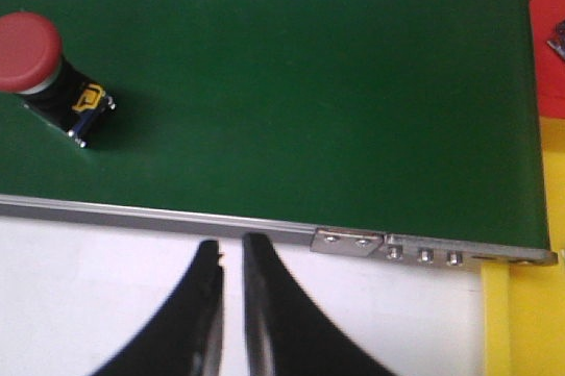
### Say the yellow tray near [525, 332] is blown rightward. Does it drift toward the edge or the middle of the image?
The edge

### With the camera turning leftward, would whatever is at the centre of the current view leave the shot later or earlier than the yellow tray near [525, 332]?
Later

